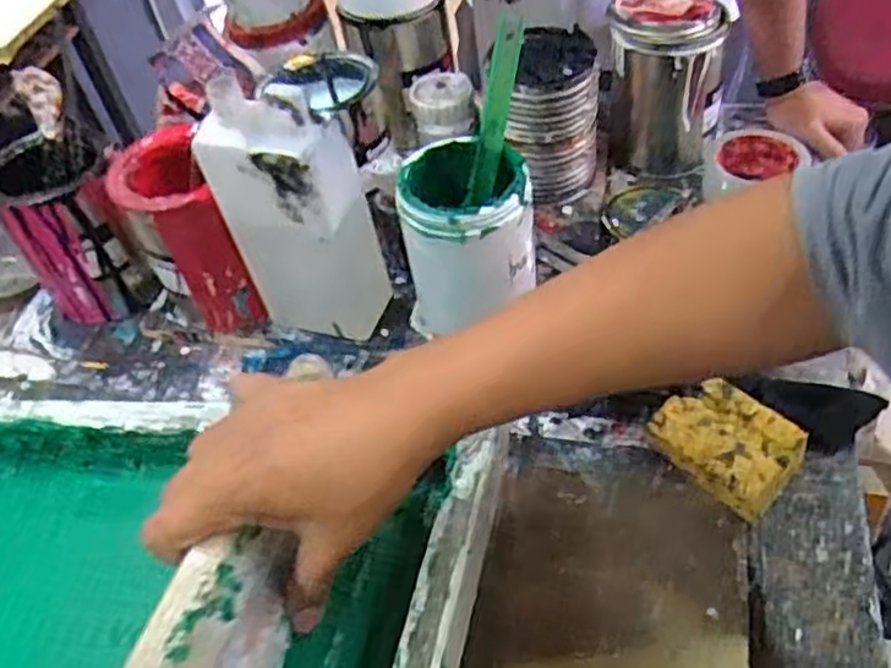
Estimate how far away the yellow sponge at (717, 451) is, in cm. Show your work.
Endpoints: (667, 398), (783, 489)
True size ≈ 10.6 cm
Apparent size = sqrt((783 - 667)^2 + (489 - 398)^2) = 147 px
Focal length ≈ 780 px
Distance from the camera = focal length * true size / apparent size = 780 * 10.6 / 147 = 56.2 cm
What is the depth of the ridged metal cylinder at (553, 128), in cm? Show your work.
Endpoints: (555, 27), (549, 206)
True size ≈ 16.8 cm
Apparent size = sqrt((555 - 549)^2 + (206 - 27)^2) = 179 px
Distance from the camera = focal length * true size / apparent size = 780 * 16.8 / 179 = 73.2 cm
